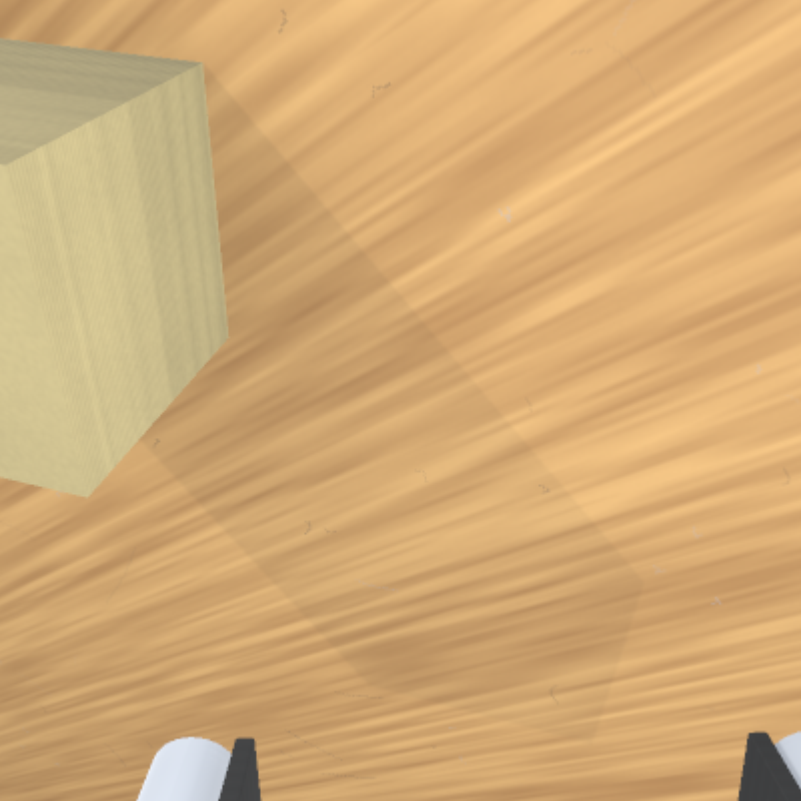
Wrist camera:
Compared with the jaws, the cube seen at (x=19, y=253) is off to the left.
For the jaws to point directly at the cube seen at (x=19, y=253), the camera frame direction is up.
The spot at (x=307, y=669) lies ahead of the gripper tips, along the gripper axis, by 4.4cm.
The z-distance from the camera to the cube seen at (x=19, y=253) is 7.2cm.
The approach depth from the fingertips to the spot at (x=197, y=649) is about 5.0cm.
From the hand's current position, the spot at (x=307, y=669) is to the left.
